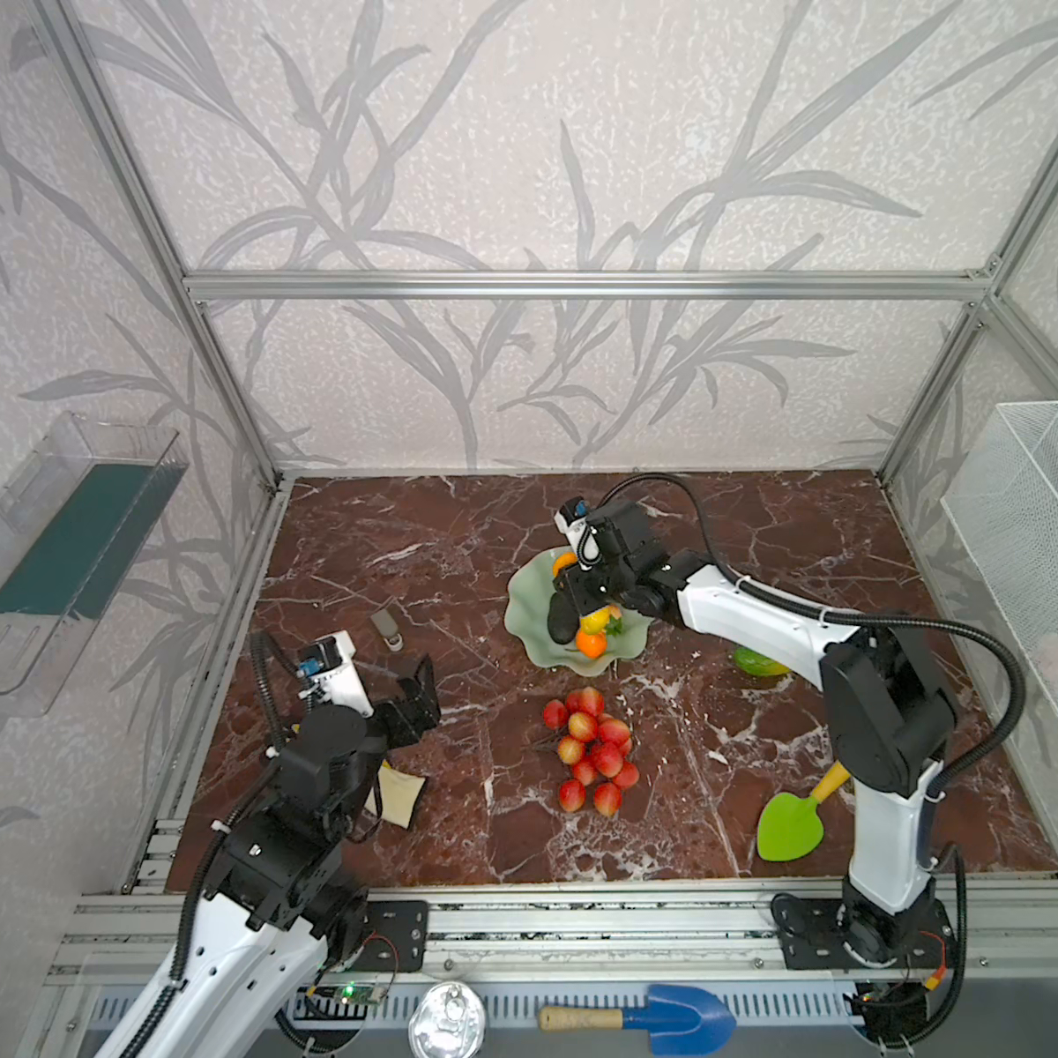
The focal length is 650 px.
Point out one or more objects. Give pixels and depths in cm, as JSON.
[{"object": "small grey block", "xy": [387, 627], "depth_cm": 98.6}, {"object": "blue toy shovel wooden handle", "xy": [676, 1021], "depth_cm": 70.6}, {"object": "silver metal can top", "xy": [447, 1018], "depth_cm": 66.1}, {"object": "green toy spatula yellow handle", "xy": [790, 828], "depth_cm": 83.4}]
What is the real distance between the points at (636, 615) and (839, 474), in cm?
55.0
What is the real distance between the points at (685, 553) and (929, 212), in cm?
63.5
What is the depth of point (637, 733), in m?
0.92
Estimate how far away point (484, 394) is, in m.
1.15
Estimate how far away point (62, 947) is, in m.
0.76
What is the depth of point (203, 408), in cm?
106.1
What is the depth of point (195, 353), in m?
1.02
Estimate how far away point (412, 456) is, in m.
1.25
